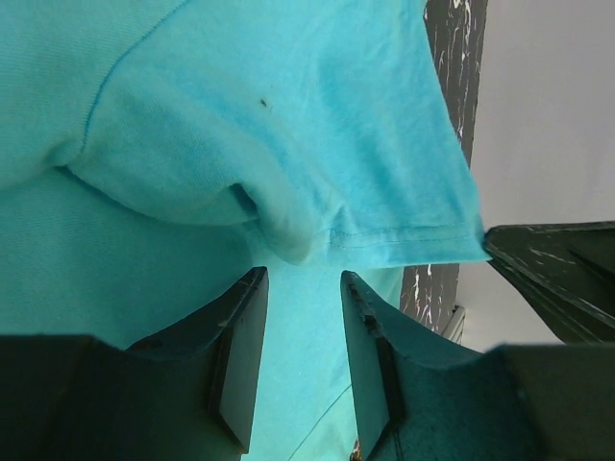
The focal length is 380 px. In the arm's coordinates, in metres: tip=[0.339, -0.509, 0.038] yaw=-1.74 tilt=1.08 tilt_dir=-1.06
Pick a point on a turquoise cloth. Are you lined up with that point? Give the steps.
Turquoise cloth: pixel (193, 143)
Spot straight below the gripper: (264, 271)
Gap right in the picture ≈ -0.047 m
Gap up in the picture ≈ 0.055 m
Picture right, in the arm's axes = (cos(yaw), sin(yaw)) = (cos(-1.74), sin(-1.74)) = (-0.168, -0.986)
Picture up, in the arm's axes = (-sin(yaw), cos(yaw)) = (0.986, -0.168)
Move = gap right * picture right + gap up * picture up = -0.047 * (-0.168, -0.986) + 0.055 * (0.986, -0.168) = (0.062, 0.037) m
Goal = tip + move = (0.339, -0.509) + (0.062, 0.037) = (0.401, -0.472) m
Length of the move = sqrt(0.062^2 + 0.037^2) = 0.072 m
Lined up (within 0.02 m)? 0.072 >= 0.02, so no
